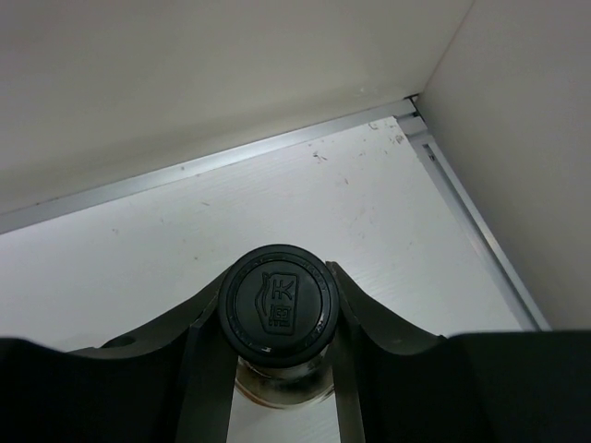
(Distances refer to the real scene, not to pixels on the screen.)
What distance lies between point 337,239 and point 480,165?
19.7 cm

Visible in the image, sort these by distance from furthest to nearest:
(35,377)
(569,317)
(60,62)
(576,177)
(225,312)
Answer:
(569,317)
(576,177)
(60,62)
(225,312)
(35,377)

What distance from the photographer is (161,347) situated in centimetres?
6.7

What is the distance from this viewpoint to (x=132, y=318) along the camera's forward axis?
0.32m

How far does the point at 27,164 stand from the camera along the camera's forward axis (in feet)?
1.04

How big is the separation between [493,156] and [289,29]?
259mm

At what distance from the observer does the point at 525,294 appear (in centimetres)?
37.9

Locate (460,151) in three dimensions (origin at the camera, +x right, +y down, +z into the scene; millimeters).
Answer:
(199, -89, 439)

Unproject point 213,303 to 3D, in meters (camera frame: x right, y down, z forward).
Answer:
(-0.023, 0.022, 0.100)

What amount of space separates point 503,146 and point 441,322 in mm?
198

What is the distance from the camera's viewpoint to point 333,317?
9.7 cm

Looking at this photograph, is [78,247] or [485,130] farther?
[485,130]

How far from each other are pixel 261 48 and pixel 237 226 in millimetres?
164

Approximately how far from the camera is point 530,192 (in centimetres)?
37.1

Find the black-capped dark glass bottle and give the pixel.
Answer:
(276,300)

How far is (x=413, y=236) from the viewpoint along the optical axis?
0.38m

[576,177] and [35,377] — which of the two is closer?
[35,377]

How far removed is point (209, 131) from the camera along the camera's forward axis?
0.38 m
